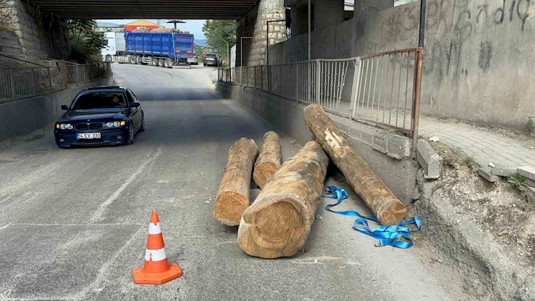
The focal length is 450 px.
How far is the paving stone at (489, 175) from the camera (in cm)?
438.7
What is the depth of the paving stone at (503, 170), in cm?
426.2
